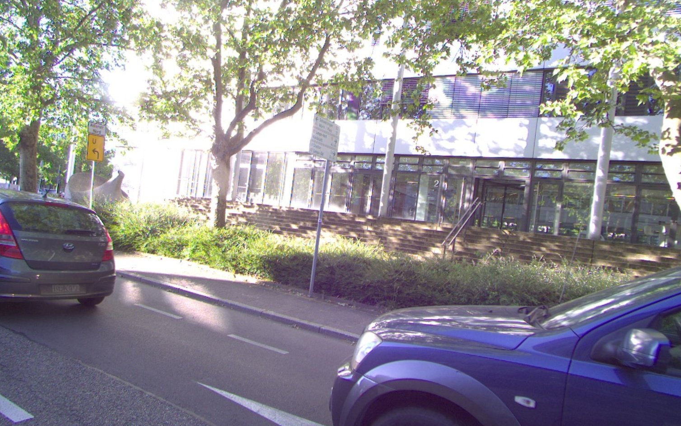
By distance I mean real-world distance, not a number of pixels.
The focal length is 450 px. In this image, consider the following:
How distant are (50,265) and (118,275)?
3.26ft

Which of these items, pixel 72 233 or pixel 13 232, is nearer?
pixel 13 232

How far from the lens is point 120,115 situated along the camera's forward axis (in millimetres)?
19376

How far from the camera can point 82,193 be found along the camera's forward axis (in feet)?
49.7

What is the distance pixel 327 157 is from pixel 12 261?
5.74m

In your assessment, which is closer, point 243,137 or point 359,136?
point 243,137

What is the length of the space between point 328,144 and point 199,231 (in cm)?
485

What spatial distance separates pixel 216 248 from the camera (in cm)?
1093

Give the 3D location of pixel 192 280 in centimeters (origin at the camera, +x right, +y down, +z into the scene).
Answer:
(-321, 140, 947)

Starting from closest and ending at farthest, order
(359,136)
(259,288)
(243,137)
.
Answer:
(259,288) < (243,137) < (359,136)

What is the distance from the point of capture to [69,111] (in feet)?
62.2

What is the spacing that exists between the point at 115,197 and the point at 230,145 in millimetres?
5977

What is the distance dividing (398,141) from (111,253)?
18.3m

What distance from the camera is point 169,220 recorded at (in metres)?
12.9

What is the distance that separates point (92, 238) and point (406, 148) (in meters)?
18.4

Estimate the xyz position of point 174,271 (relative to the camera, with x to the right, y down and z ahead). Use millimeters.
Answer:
(-3833, 1308, 10064)

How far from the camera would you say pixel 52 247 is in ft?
16.7

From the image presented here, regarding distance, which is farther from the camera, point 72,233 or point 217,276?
point 217,276

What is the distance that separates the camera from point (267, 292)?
9.27m

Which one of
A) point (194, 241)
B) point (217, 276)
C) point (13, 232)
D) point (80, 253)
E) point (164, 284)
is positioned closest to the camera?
point (13, 232)

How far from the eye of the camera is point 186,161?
30.7 meters

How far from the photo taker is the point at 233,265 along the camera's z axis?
10.5 metres

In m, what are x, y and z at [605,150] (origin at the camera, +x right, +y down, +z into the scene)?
(8.56, -1.95, 15.10)
